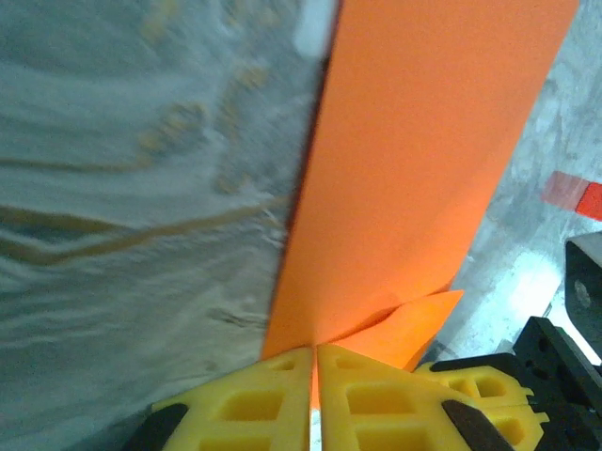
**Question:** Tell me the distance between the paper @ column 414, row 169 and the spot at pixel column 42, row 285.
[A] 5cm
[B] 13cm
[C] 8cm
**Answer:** C

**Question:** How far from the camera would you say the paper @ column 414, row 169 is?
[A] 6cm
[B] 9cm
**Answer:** B

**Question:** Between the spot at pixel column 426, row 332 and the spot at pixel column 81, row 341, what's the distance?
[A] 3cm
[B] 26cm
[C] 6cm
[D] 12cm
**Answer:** D

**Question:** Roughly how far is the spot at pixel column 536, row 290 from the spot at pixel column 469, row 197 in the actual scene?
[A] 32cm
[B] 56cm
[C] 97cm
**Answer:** A

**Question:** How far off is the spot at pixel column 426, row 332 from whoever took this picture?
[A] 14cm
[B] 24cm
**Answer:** A

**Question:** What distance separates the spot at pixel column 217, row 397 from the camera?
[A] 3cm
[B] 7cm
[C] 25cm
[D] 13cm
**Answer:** B

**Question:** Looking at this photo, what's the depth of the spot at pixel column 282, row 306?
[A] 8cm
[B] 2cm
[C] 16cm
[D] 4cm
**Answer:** A

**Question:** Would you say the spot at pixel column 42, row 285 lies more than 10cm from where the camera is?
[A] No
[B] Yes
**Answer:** A

